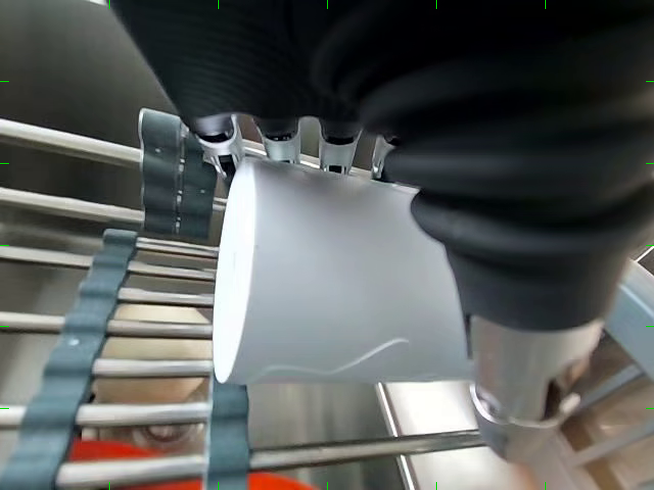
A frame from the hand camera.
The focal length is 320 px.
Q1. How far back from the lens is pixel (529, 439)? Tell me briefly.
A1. 85 millimetres, roughly.

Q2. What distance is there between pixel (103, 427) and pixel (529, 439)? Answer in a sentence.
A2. It comes to 160 millimetres.

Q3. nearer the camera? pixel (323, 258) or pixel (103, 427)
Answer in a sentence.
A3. Pixel (323, 258) is nearer.

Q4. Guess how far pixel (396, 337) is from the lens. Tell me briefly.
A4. 119 millimetres.

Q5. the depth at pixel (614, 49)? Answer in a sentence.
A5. That's 39 millimetres.

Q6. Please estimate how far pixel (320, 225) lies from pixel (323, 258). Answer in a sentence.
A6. That's roughly 12 millimetres.

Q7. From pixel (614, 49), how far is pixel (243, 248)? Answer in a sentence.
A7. It comes to 96 millimetres.

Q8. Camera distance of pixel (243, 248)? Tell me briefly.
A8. 106 millimetres.

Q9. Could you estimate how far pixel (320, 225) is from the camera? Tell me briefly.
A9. 109 millimetres or so.

